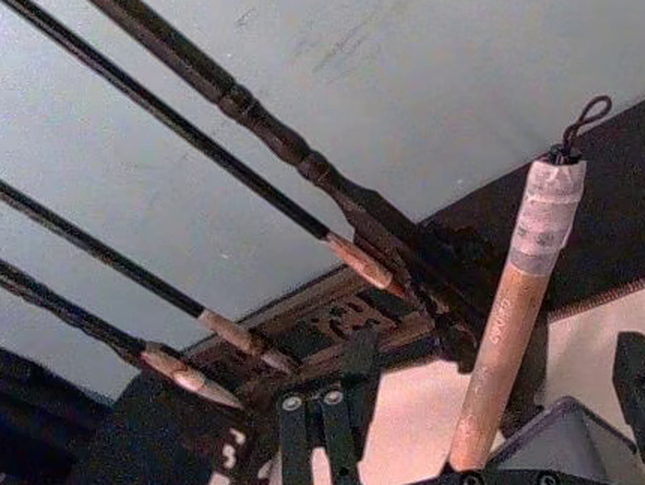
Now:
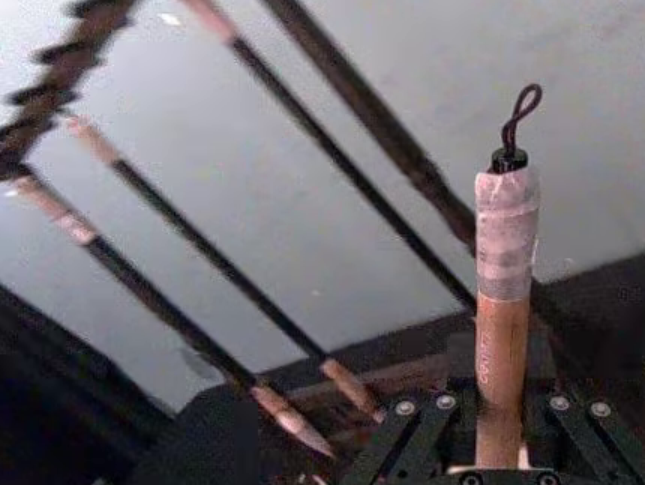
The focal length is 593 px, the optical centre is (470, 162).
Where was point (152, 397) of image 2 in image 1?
[88, 392]
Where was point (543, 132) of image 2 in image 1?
[406, 56]
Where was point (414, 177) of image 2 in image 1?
[227, 108]
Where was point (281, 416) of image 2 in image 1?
[178, 376]
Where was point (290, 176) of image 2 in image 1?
[165, 140]
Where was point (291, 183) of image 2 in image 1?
[169, 148]
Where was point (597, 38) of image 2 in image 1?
out of view
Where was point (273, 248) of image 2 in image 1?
[168, 218]
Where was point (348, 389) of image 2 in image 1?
[232, 337]
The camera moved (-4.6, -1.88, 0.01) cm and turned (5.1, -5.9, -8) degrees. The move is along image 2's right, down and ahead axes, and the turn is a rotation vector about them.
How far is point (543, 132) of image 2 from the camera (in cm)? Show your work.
In image 1: (406, 56)
Lens distortion: small
Corrected for the turn = (406, 56) rotated by (-5.1, 5.9, 8) degrees = (479, 107)
Disparity in x = 479 - 543 = -64 px
Pixels from centre = 479 - 470 = 9 px
Depth = (focal length * move right - pixels from centre * move ahead) / disparity = (593 * (-4.6) - 9 * 0.01) / (-64) = (-2727.8 - 0.09) / (-64) = -2727.89 / (-64) = 42.6 cm
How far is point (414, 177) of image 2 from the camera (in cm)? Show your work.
In image 1: (227, 108)
Lens distortion: small
Corrected for the turn = (227, 108) rotated by (-5.1, 5.9, 8) degrees = (303, 134)
Disparity in x = 303 - 414 = -111 px
Pixels from centre = 303 - 470 = -167 px
Depth = (focal length * move right - pixels from centre * move ahead) / disparity = (593 * (-4.6) - (-167) * 0.01) / (-111) = (-2727.8 - (-1.67)) / (-111) = -2726.13 / (-111) = 24.6 cm
